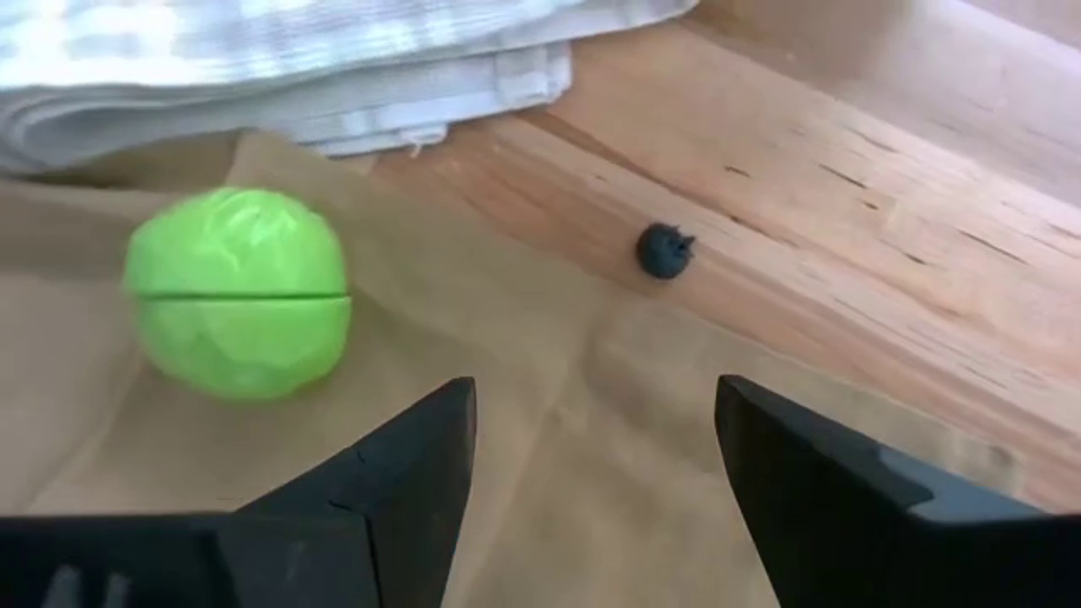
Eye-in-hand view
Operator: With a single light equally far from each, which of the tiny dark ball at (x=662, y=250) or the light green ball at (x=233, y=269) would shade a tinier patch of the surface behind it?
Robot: the tiny dark ball
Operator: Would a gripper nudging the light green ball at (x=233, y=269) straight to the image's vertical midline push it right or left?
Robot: right
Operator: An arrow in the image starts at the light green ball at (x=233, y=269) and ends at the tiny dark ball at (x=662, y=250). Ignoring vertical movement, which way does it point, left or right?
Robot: right
